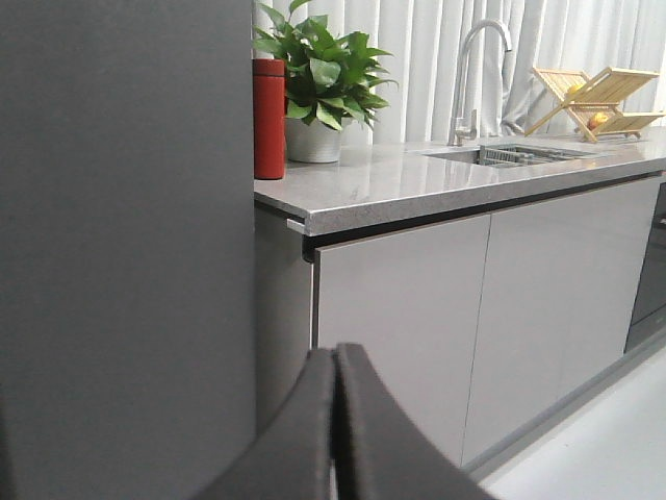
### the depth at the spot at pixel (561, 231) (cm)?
145.7 centimeters

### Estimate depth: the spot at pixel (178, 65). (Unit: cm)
64.9 centimeters

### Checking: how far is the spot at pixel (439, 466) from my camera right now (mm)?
71 millimeters

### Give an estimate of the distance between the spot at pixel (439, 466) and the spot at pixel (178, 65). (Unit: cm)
66.2 centimeters

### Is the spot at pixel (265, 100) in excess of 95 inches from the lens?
no

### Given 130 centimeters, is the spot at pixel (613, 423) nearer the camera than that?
no

